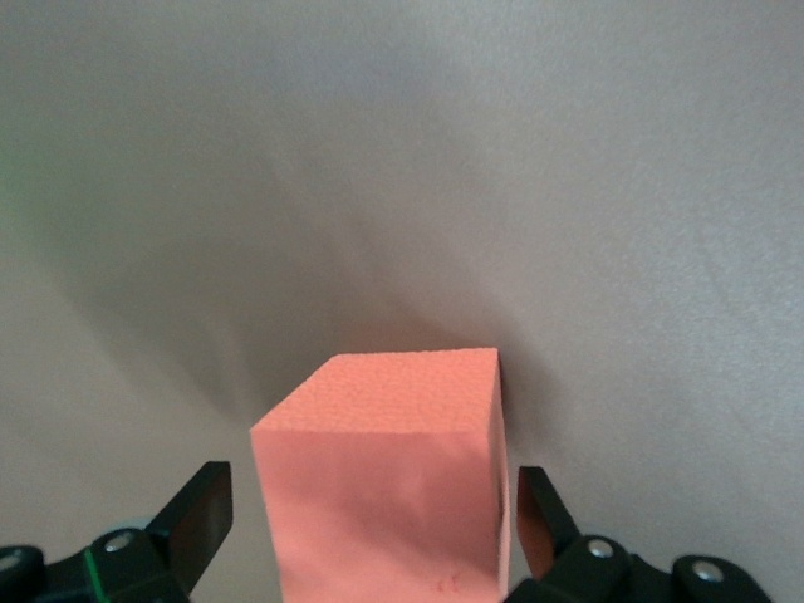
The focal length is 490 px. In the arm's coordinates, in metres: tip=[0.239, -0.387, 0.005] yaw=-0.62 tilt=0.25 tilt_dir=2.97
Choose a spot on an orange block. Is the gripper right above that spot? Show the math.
Orange block: at (381, 457)
Spot straight below the gripper: (375, 491)
Error right in the picture ~ 0.016 m
Error up in the picture ~ 0.038 m
Picture right, in the arm's axes = (cos(yaw), sin(yaw)) = (cos(-0.62), sin(-0.62)) = (0.814, -0.581)
Picture up, in the arm's axes = (-sin(yaw), cos(yaw)) = (0.581, 0.814)
Move = error right * picture right + error up * picture up = 0.016 * (0.814, -0.581) + 0.038 * (0.581, 0.814) = (0.035, 0.022) m
Goal = tip + move = (0.239, -0.387) + (0.035, 0.022) = (0.274, -0.365) m
Length of the move = sqrt(0.035**2 + 0.022**2) = 0.041 m
Lined up (within 0.02 m)? 0.041 >= 0.02, so no
